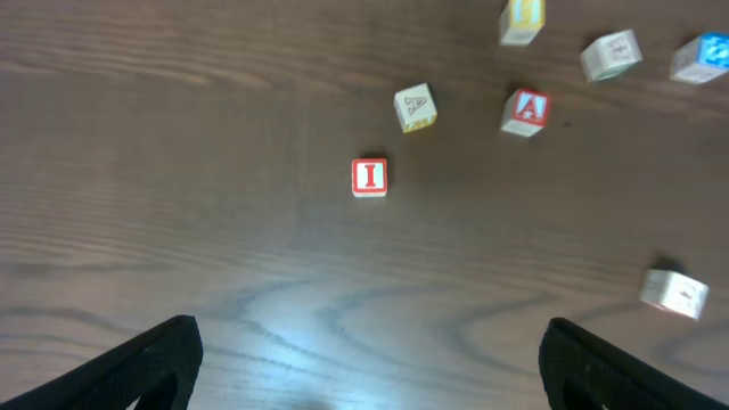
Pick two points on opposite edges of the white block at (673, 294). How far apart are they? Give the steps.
Real size ~ 3.3 cm
Edge pixels: (668, 310), (681, 273)
Size in pixels = sqrt((681 - 668)**2 + (310 - 273)**2) = 39 px
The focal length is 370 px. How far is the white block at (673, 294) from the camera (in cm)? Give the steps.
Distance = focal length * real size / size in pixels = 370 * 3.3 / 39 = 31.3 cm
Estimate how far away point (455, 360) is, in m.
0.335
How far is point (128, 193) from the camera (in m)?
0.358
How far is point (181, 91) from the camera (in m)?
0.366
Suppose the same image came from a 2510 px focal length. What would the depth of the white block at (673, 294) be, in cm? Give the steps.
Distance = focal length * real size / size in pixels = 2510 * 3.3 / 39 = 212.4 cm
